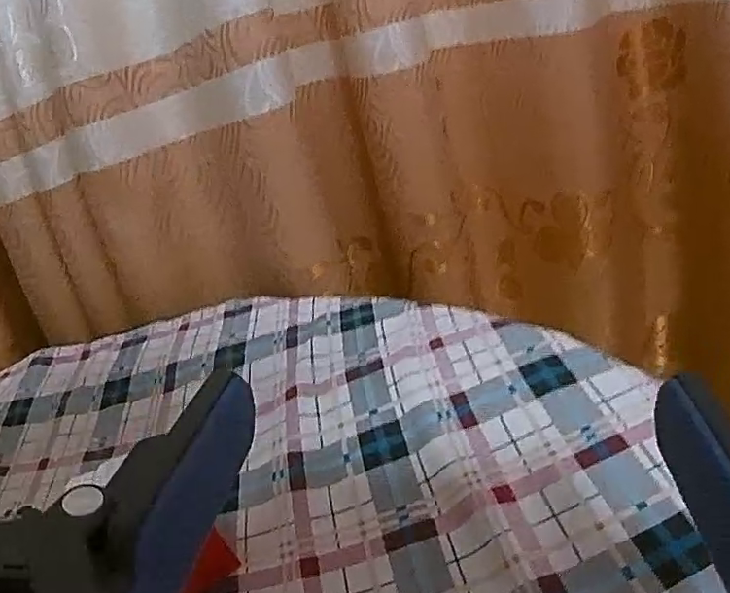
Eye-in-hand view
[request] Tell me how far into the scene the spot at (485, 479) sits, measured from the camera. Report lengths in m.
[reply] Close to 0.223 meters.
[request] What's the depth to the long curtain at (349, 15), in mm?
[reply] The depth is 394 millimeters.
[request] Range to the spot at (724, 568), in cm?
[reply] Looks like 7.4 centimeters.
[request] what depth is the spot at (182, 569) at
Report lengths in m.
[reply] The spot at (182, 569) sits about 0.085 meters away.
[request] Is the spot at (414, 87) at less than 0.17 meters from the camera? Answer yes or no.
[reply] No
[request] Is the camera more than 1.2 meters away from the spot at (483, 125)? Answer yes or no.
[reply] No
